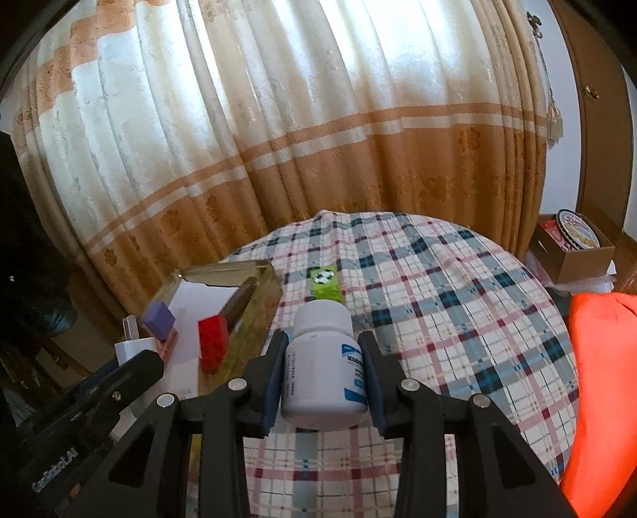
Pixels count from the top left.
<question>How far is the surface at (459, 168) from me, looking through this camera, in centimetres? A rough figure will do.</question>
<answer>61 cm, roughly.</answer>
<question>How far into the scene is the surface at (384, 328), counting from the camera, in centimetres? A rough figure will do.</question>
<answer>About 25 cm from the camera.</answer>
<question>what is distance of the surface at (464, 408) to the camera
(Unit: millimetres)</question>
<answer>It's 66 mm away.</answer>
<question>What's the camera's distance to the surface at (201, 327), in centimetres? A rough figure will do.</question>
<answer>Roughly 25 cm.</answer>
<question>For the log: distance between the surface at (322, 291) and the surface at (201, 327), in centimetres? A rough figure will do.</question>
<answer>I get 15 cm.</answer>
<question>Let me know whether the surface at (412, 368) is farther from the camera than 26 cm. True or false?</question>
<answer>False</answer>
